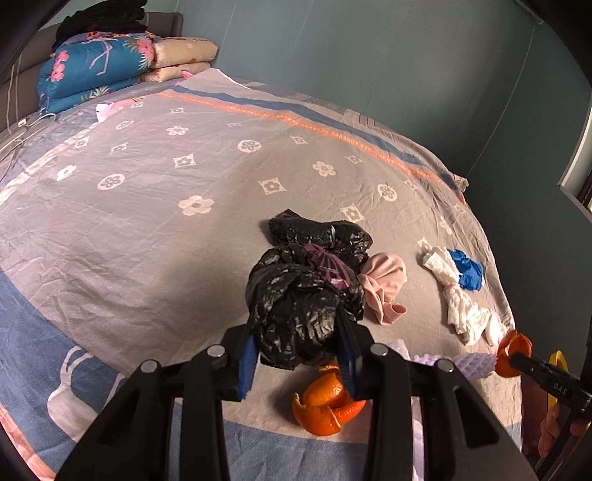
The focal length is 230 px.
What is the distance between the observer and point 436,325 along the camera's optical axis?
25.6 cm

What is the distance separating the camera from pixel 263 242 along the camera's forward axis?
270 millimetres

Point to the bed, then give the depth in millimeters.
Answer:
(130, 229), 217 millimeters

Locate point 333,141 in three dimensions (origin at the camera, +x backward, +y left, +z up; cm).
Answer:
(-52.8, -9.6, 28.1)

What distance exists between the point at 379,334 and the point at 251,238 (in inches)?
7.27

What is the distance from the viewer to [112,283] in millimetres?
168

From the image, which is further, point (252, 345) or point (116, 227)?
point (116, 227)

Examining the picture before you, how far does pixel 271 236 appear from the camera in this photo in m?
0.279

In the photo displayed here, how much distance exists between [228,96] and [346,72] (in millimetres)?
1029

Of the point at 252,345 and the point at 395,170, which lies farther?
the point at 395,170

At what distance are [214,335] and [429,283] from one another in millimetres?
305

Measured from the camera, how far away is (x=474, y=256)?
1.300ft

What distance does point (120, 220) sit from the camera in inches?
8.66

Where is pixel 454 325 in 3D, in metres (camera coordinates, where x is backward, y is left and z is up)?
(-0.263, -0.233, -0.108)

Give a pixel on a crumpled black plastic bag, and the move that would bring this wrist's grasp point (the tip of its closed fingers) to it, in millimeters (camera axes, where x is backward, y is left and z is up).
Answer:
[296,307], offset (36, 0, 11)

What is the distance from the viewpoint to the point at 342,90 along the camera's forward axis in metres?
1.225

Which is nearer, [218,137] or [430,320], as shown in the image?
[430,320]

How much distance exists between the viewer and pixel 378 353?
7.4cm

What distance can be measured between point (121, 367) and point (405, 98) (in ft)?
5.603
